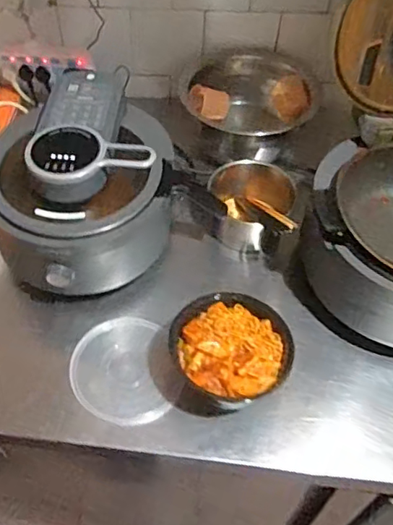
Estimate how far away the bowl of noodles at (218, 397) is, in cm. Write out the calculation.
Edge pixels: (168, 350), (295, 350)
True size ~ 18.6 cm
Apparent size = 295 - 168 = 127 px
Focal length ~ 540 px
Distance = focal length * true size / apparent size = 540 * 18.6 / 127 = 79.1 cm
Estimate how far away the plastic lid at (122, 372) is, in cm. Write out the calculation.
Edge pixels: (126, 316), (126, 428)
True size ~ 17.2 cm
Apparent size = 428 - 316 = 112 px
Distance = focal length * true size / apparent size = 540 * 17.2 / 112 = 82.9 cm
